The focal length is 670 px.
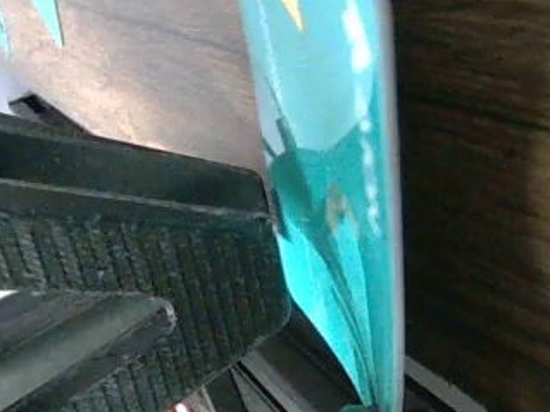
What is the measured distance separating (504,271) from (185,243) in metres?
0.037

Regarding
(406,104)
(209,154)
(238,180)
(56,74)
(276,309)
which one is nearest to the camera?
(406,104)

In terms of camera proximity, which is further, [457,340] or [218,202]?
[218,202]

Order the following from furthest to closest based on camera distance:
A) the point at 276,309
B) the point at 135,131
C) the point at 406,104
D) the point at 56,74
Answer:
the point at 56,74, the point at 135,131, the point at 276,309, the point at 406,104

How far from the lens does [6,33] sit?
13.45 inches

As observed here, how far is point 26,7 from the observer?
249 millimetres

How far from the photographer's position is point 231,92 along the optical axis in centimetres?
11.0

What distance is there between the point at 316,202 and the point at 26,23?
0.214m

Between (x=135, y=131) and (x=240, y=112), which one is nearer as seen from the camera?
(x=240, y=112)

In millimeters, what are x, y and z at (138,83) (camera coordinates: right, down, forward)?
(-31, -28, 161)

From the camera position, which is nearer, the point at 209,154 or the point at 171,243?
the point at 171,243

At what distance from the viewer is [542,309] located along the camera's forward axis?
0.204ft

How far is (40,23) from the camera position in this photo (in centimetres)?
23.9

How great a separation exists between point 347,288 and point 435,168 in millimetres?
28

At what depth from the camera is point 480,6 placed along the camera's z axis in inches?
2.05

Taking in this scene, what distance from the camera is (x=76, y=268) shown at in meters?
0.079

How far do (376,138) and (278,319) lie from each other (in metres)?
0.036

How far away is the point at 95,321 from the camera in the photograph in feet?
0.381

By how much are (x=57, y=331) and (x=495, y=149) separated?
0.276 feet

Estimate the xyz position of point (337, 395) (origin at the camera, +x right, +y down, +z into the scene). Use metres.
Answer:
(0.013, 0.041, 0.144)

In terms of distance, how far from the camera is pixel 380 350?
0.262 feet

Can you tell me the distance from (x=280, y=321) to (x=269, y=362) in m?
0.082

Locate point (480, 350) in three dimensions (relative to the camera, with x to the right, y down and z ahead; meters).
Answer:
(0.024, 0.017, 0.076)
